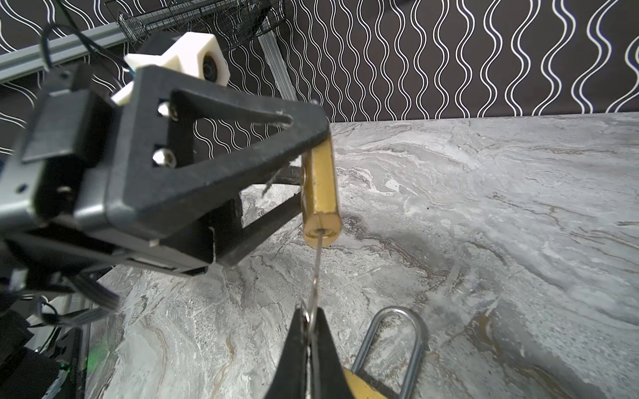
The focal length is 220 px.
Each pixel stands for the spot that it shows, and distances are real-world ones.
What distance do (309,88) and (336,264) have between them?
623 millimetres

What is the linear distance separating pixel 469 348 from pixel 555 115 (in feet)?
1.27

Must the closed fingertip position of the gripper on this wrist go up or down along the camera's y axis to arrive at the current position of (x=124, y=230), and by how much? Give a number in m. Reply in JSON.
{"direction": "up", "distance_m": 0.040}

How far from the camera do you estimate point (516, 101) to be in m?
0.41

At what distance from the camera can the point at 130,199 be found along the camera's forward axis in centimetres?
6.7

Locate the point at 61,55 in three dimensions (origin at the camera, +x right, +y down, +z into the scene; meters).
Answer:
(-0.480, -0.252, 0.434)

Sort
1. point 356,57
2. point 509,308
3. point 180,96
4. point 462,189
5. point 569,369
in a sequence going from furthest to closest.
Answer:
1. point 356,57
2. point 462,189
3. point 509,308
4. point 569,369
5. point 180,96

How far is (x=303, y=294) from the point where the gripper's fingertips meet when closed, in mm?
199

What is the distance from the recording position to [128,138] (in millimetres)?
75

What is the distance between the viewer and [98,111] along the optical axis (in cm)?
7.9

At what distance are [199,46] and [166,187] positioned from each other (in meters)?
0.11

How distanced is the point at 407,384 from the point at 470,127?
41.4 centimetres

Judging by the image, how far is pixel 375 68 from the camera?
0.56m

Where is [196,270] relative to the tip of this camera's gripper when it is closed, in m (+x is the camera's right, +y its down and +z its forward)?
(-0.067, -0.007, 0.042)

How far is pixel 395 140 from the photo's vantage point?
1.573 feet

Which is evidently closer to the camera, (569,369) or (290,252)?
(569,369)

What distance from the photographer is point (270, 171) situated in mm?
89

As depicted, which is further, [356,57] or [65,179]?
[356,57]

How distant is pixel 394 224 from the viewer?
1.016 feet

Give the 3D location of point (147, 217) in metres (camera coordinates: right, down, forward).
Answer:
(-0.050, 0.007, 0.070)

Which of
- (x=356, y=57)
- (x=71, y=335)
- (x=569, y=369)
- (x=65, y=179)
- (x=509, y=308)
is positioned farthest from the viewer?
(x=356, y=57)

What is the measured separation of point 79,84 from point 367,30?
23.39 inches

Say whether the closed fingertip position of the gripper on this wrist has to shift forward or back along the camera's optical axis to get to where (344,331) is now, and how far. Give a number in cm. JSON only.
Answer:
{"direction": "forward", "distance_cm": 13.6}

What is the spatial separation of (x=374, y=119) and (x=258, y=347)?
1.929 ft

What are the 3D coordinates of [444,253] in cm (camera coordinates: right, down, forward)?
(15.5, 6.3, 25.3)

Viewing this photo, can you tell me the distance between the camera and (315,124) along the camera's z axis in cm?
9.3

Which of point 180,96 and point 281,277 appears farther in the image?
point 281,277
